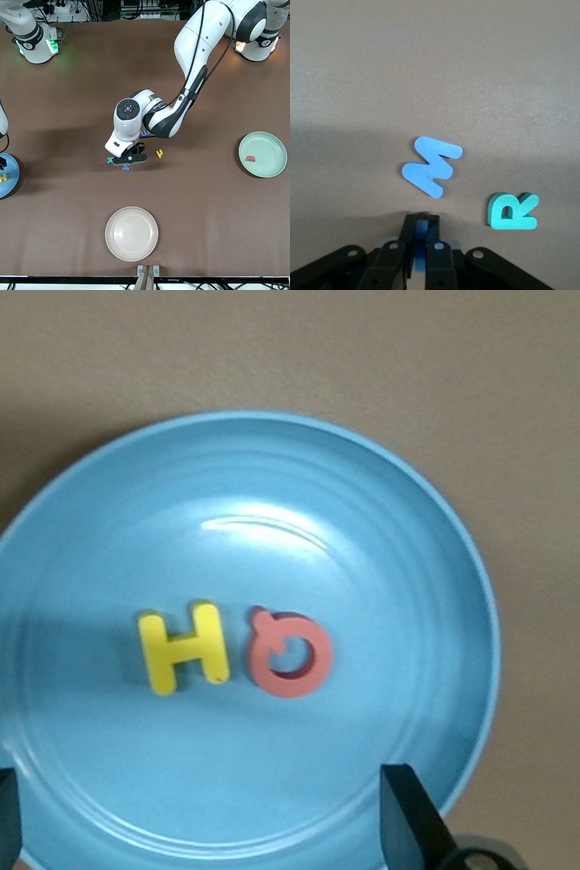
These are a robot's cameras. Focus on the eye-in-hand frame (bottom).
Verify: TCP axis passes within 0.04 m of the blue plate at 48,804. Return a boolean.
False
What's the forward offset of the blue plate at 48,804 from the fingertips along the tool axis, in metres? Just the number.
0.06
